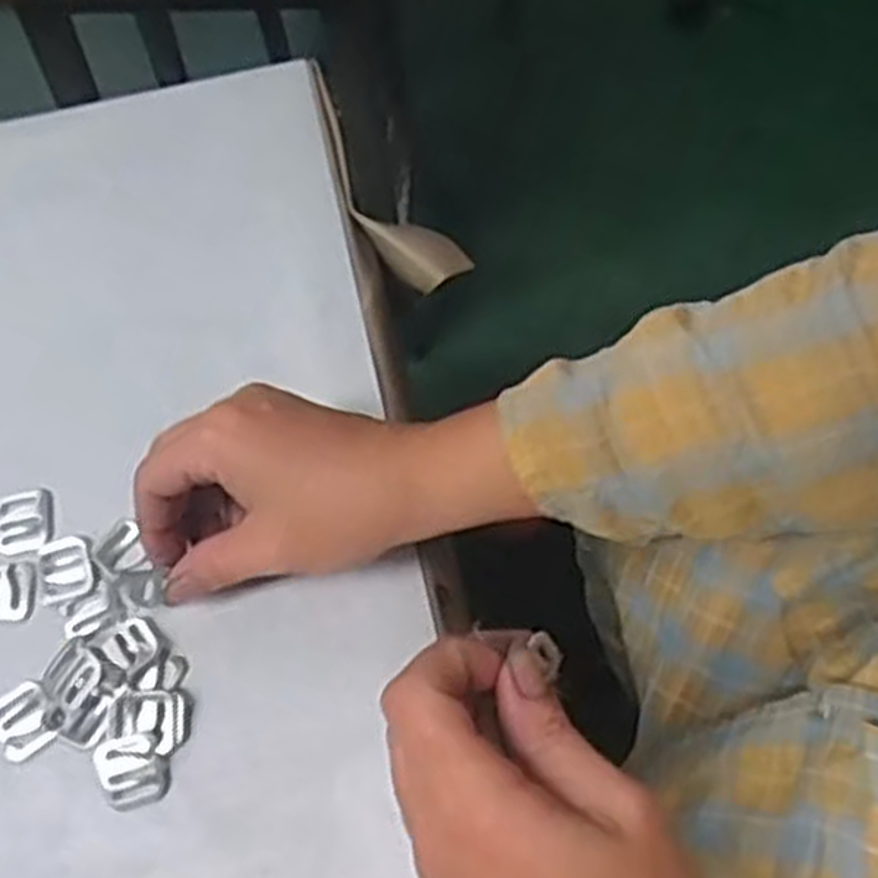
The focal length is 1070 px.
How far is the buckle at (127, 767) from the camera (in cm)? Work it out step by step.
Opposite edges: (98, 780), (169, 762)
Physical size ≈ 2.8 cm
Apparent size = √((169 − 98)² + (780 − 762)²) = 73 px
Depth = focal length × physical size ÷ apparent size = 1070 × 2.8 ÷ 73 = 41.0 cm
